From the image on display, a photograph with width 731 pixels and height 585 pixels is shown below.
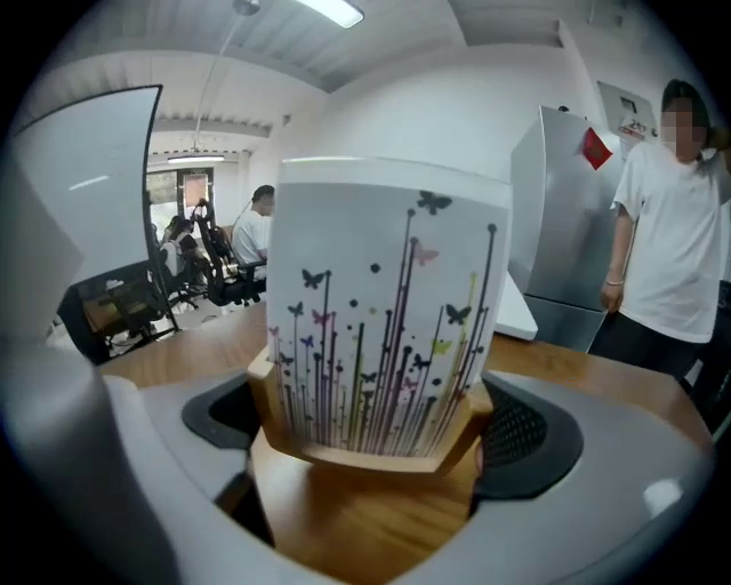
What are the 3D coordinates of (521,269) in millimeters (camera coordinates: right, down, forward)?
(729, -94, 649)

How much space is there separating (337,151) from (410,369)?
2298 millimetres

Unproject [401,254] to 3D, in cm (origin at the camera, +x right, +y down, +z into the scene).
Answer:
(1.4, -1.4, 6.6)

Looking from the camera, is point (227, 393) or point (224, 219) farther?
point (224, 219)

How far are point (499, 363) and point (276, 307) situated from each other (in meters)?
0.272

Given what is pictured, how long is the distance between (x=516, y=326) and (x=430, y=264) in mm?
287

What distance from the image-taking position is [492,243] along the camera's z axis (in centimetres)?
6.2

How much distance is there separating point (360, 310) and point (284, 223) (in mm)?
50

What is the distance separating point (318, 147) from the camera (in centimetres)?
183.0

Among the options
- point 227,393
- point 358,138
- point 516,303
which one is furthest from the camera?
point 358,138

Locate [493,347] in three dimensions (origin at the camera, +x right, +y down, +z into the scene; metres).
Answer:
(0.197, 0.091, 0.224)

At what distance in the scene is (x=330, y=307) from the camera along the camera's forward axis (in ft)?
0.237

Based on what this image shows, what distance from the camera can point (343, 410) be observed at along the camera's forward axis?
81 mm

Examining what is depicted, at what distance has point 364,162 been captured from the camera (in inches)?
2.50

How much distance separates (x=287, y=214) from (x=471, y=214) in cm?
7.8

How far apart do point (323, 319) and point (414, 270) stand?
4.3cm

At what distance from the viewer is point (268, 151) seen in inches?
102.33

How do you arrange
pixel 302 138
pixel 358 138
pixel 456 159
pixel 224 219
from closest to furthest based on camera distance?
pixel 456 159 → pixel 358 138 → pixel 302 138 → pixel 224 219

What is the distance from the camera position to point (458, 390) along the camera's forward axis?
0.074m

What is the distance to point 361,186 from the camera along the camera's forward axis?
0.212 ft

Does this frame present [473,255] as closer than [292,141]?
Yes

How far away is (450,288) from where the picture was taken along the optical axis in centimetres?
6.7

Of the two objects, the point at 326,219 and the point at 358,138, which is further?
the point at 358,138
